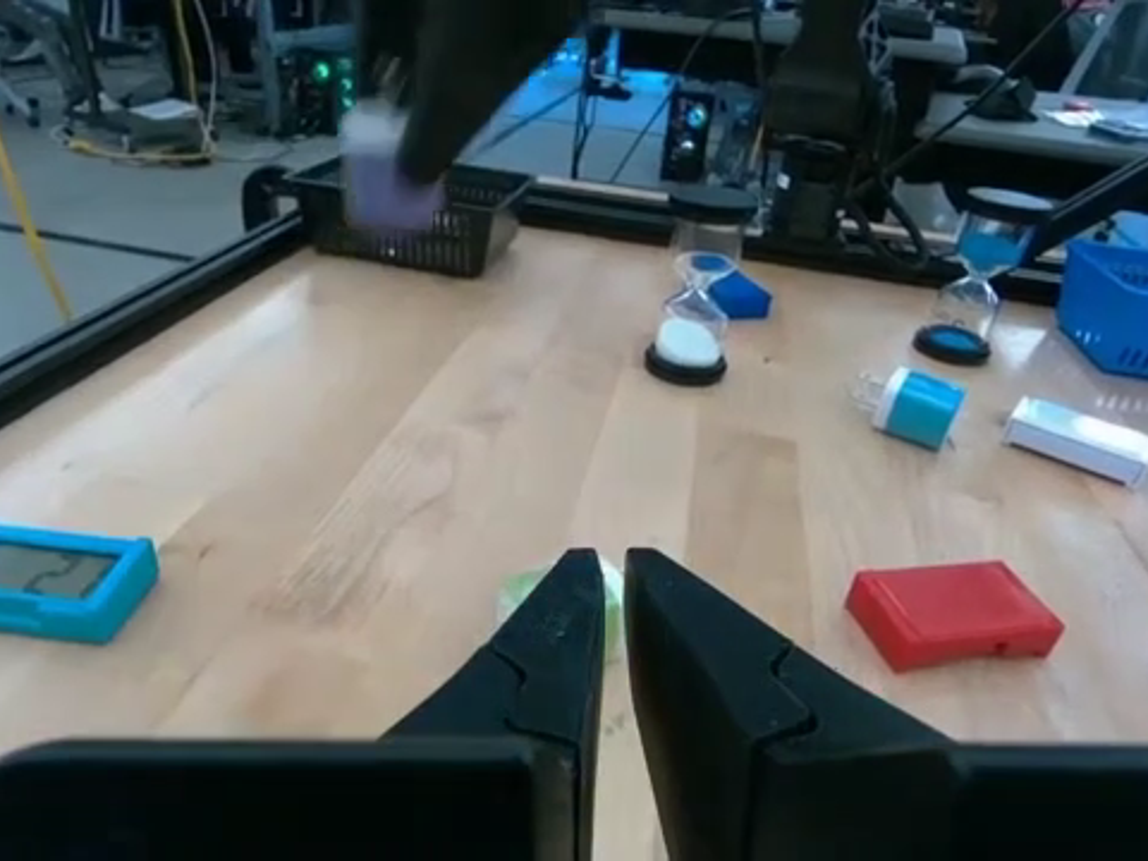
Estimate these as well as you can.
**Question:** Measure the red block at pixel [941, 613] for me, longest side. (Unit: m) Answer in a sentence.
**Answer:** The object referred to as the red block at pixel [941, 613] is roughly 0.065 m long.

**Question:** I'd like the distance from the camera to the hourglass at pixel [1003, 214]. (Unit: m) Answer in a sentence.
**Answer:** In this image, the depth of the hourglass at pixel [1003, 214] is roughly 0.444 m.

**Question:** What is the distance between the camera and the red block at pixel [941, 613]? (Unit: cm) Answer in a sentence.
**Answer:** The estimated depth of the red block at pixel [941, 613] from the camera is 26.1 cm.

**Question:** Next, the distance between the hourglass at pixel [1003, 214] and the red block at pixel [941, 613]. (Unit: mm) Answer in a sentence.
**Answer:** The estimated distance from the red block at pixel [941, 613] to the hourglass at pixel [1003, 214] is 295 mm.

